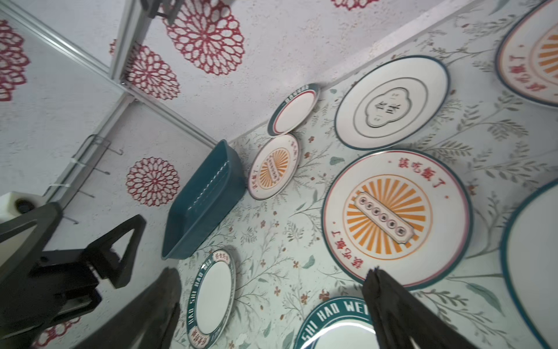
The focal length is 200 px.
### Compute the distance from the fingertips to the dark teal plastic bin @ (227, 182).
42cm

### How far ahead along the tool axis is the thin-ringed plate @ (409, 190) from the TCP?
16cm

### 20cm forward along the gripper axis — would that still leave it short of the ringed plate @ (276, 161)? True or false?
True

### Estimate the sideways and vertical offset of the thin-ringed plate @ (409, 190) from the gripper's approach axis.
18cm to the right / 5cm down

